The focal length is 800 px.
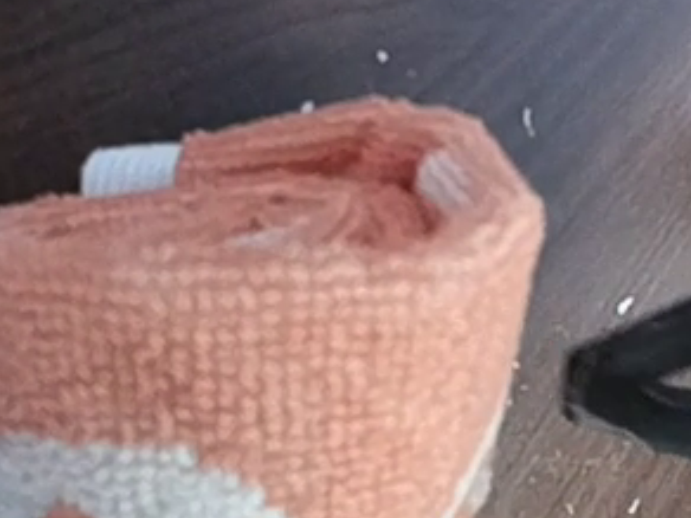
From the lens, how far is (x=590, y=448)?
20.1 cm

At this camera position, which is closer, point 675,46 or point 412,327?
point 412,327

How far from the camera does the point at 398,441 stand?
6.2 cm

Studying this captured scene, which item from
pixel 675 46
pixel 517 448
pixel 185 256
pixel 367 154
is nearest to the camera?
pixel 185 256

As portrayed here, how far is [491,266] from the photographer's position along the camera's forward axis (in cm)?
6.4

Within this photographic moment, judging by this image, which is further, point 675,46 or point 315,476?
point 675,46

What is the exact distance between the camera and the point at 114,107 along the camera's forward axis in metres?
0.10

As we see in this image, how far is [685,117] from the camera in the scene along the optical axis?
9.63 inches

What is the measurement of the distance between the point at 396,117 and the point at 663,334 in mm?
68

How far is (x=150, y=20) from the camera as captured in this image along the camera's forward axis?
10.7 centimetres

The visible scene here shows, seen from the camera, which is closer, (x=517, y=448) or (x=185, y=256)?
(x=185, y=256)

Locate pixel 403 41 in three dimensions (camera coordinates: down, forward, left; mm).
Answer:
(-41, 145, -11)

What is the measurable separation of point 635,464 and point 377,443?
0.19 metres

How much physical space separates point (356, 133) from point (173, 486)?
0.05 meters

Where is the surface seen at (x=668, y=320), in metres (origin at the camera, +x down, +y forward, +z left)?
(0.011, 0.128, -0.055)

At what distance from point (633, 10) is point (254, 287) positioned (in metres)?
0.20

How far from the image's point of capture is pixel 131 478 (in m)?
0.06

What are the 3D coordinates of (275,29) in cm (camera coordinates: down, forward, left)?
(-3.7, 12.3, 1.1)

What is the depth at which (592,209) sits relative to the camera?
0.650 feet

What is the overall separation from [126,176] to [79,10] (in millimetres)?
24

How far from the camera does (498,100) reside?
16.7cm

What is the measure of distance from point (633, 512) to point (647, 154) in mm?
109

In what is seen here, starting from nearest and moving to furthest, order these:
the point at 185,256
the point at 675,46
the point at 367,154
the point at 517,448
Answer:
1. the point at 185,256
2. the point at 367,154
3. the point at 517,448
4. the point at 675,46
